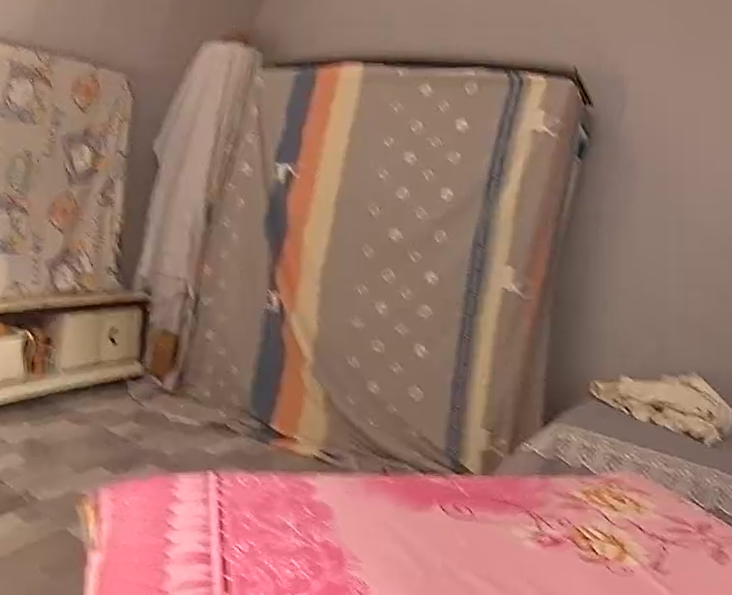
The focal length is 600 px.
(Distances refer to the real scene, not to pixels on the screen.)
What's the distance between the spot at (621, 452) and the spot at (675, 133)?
approx 152.7 cm
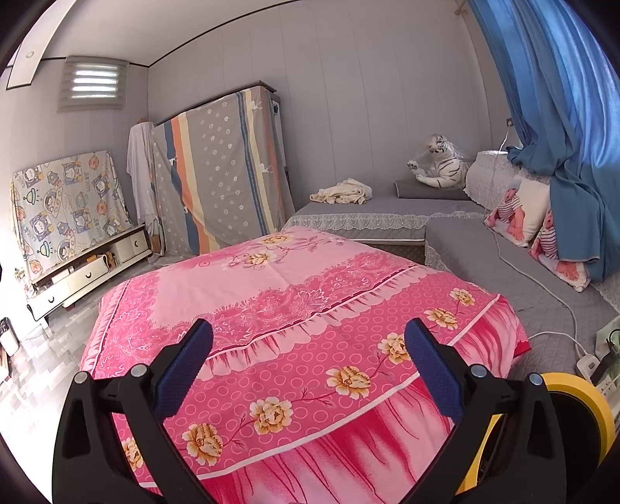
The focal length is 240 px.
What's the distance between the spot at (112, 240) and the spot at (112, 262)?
approx 25.4 cm
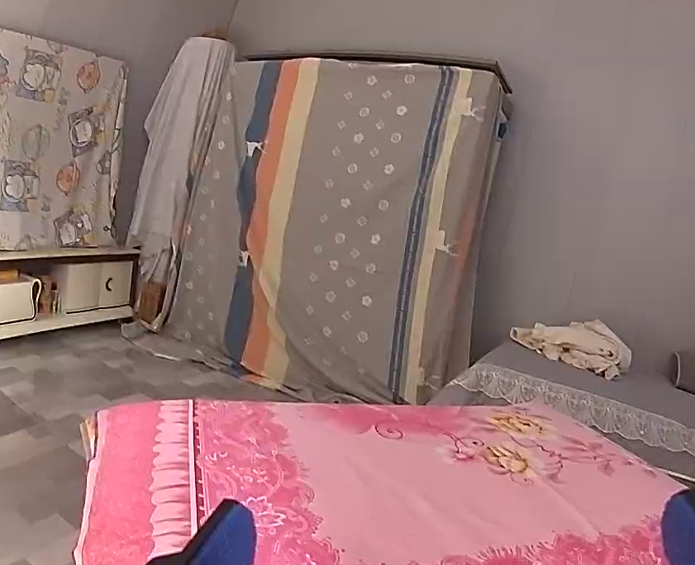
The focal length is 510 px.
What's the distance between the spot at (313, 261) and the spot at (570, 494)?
approx 195.0 cm
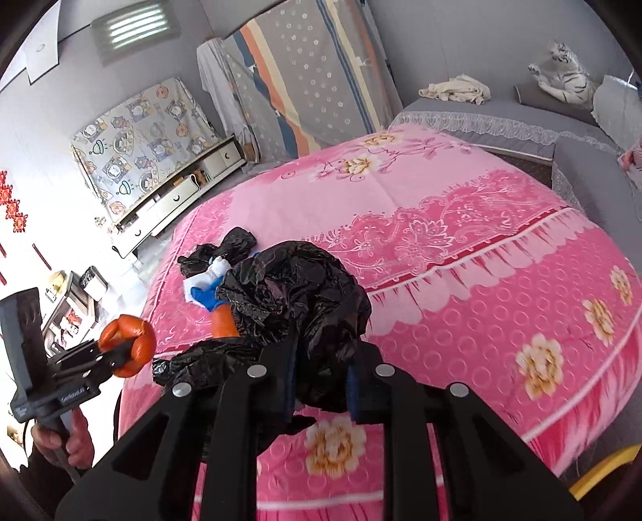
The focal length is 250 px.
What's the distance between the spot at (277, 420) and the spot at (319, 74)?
approx 218.8 cm
